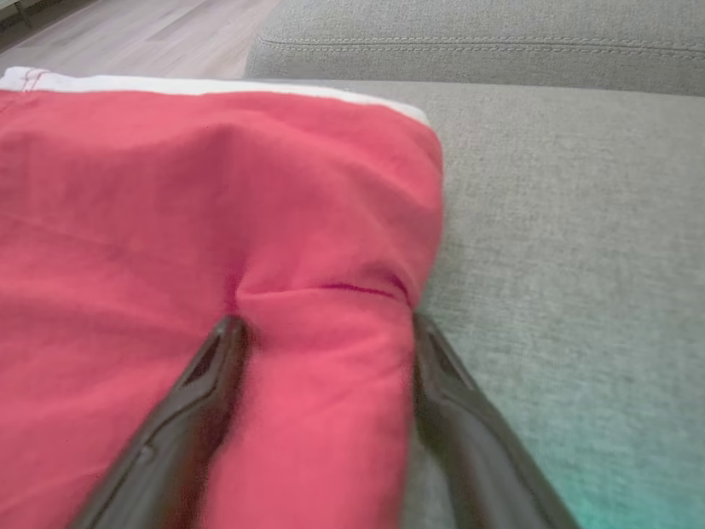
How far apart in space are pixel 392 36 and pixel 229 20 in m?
1.466

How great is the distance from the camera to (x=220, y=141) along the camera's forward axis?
94mm

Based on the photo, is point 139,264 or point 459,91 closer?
point 139,264

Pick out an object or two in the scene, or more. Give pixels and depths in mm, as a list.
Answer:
- garment (71, 252): 93 mm

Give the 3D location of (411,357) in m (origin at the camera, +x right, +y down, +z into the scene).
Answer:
(0.013, 0.020, 0.090)

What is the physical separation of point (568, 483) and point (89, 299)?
0.104m

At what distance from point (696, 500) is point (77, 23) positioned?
2.509 meters

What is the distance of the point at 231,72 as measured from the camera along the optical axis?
48.36 inches

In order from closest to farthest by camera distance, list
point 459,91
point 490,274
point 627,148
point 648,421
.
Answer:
point 648,421 → point 490,274 → point 627,148 → point 459,91

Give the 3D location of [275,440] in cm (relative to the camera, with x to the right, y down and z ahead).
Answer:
(-1.4, 3.2, 7.3)

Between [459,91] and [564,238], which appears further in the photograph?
[459,91]

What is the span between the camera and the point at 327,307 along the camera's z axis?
0.089 meters

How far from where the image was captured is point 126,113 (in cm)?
11.6

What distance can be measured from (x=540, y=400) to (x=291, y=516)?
2.21 inches

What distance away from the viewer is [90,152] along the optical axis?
9.7cm

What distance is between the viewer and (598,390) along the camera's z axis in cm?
8.9

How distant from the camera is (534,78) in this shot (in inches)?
13.64

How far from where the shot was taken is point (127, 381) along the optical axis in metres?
0.082
